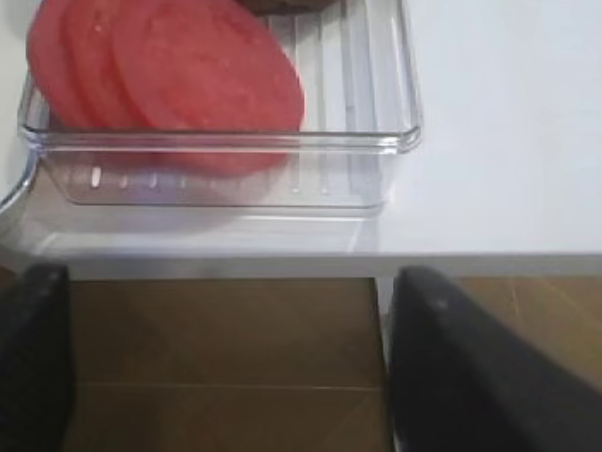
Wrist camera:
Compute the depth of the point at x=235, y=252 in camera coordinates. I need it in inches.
around 11.8 inches
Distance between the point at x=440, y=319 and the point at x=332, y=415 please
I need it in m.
around 1.026 meters
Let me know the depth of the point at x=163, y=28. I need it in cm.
around 29.0 centimeters
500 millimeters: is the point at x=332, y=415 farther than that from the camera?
yes
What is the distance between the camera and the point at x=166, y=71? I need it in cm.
around 28.2 centimeters
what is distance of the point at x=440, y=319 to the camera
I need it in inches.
around 4.0 inches
